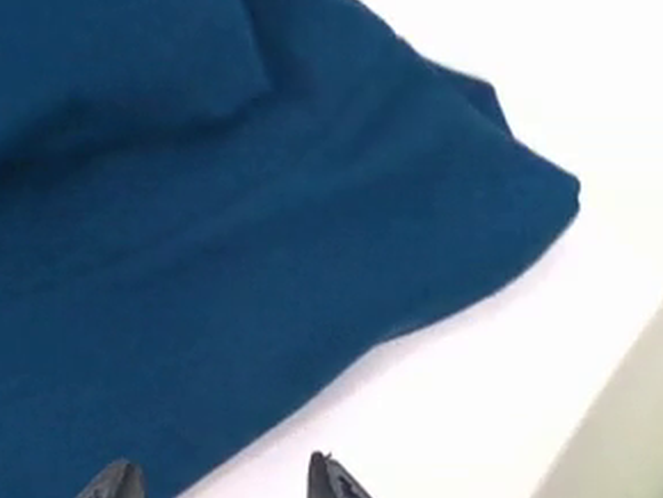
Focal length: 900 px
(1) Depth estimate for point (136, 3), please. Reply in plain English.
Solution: Roughly 10.5 inches from the viewpoint.
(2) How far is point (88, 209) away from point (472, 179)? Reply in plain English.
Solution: Around 4.5 inches.
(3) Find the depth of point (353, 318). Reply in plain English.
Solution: Point (353, 318) sits about 10.4 inches away.
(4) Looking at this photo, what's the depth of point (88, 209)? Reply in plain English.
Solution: Roughly 10.1 inches.
